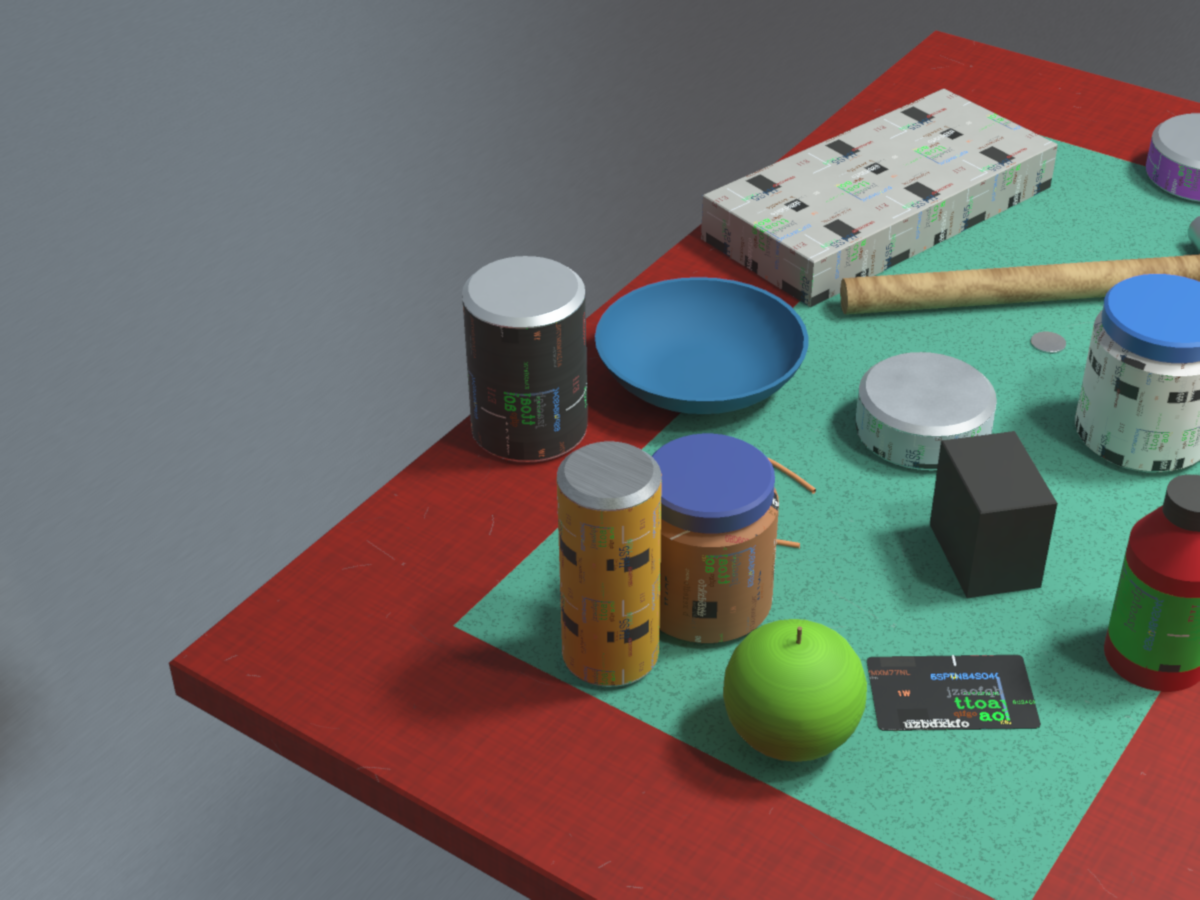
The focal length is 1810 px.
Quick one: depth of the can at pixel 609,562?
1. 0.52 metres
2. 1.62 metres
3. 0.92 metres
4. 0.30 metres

3. 0.92 metres

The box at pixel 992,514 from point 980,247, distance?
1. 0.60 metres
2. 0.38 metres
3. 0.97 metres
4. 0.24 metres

2. 0.38 metres

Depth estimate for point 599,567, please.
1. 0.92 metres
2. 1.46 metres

1. 0.92 metres

